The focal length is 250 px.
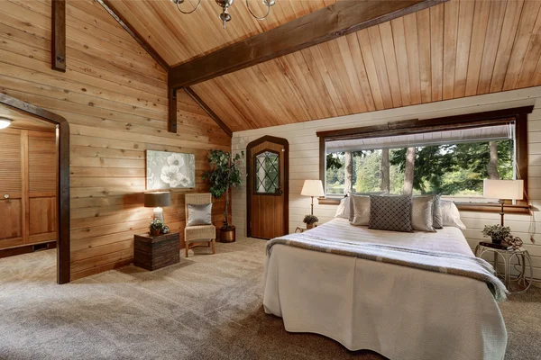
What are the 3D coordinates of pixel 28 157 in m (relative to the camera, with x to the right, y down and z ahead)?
(-4.24, -0.39, 4.43)

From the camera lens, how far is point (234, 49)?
135 inches

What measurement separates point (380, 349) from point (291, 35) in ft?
10.2

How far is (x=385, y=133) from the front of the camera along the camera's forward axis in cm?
402

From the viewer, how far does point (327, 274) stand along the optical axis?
1.99m

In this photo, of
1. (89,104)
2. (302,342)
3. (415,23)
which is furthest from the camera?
(89,104)

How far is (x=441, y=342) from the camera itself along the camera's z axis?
1.55 m

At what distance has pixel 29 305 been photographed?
2.53 meters

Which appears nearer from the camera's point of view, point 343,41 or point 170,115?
point 343,41

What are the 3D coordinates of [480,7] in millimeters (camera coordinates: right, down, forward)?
(2042, -1682, 2467)

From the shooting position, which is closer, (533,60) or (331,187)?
(533,60)

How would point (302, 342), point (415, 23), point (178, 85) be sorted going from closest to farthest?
point (302, 342) → point (415, 23) → point (178, 85)

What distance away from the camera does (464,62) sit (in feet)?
9.91

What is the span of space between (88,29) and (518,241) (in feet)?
19.3

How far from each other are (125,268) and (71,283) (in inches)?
25.1

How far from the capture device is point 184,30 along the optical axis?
3.58 m

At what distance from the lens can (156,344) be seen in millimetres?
1938

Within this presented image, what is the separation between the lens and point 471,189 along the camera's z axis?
3633mm

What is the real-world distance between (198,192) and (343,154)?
9.37ft

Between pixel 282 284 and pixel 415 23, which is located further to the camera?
pixel 415 23

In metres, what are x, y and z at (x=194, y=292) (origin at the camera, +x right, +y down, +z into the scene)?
(-0.84, 1.25, 2.80)

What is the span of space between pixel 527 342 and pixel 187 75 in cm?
488

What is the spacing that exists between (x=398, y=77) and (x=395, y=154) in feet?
4.12
